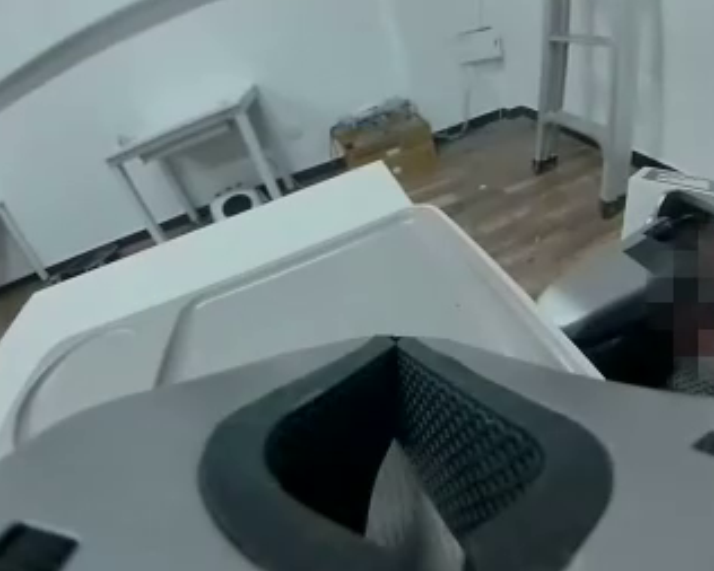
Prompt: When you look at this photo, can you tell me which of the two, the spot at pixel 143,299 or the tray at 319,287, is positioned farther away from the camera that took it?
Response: spot at pixel 143,299

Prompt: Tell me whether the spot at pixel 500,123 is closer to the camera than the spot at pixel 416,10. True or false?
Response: False.

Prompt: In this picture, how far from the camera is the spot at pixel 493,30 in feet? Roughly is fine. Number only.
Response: 5

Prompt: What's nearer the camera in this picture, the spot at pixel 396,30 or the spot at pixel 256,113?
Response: spot at pixel 396,30

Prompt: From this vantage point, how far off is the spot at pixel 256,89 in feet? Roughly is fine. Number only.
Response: 6

